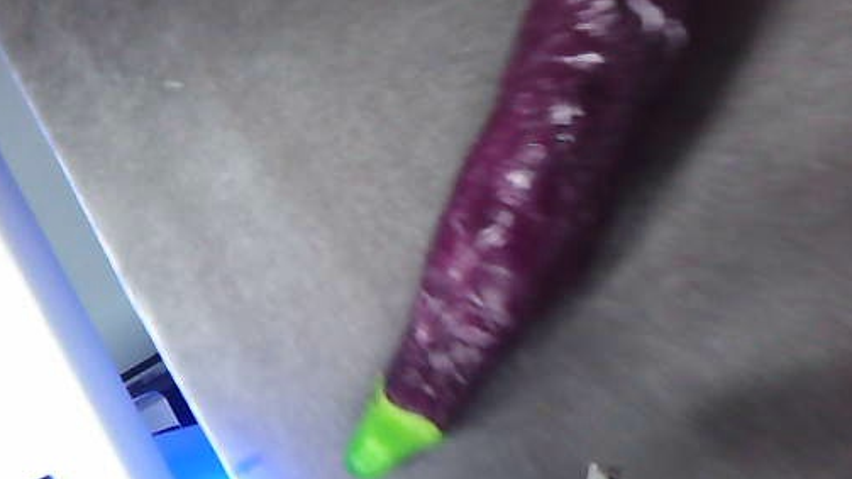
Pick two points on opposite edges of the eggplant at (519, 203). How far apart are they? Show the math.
Actual size: about 3.2 cm
Opposite edges: (458, 179), (593, 232)
Size in the image = sqrt((593 - 458)^2 + (232 - 179)^2) = 145 px
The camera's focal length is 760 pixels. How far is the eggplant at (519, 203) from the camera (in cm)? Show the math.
Depth = focal length * actual size / size in the image = 760 * 3.2 / 145 = 16.8 cm
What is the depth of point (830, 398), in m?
0.177
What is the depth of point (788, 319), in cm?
17.8
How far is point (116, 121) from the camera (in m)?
0.220
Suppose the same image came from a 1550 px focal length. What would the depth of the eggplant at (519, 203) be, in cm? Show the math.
Depth = focal length * actual size / size in the image = 1550 * 3.2 / 145 = 34.2 cm
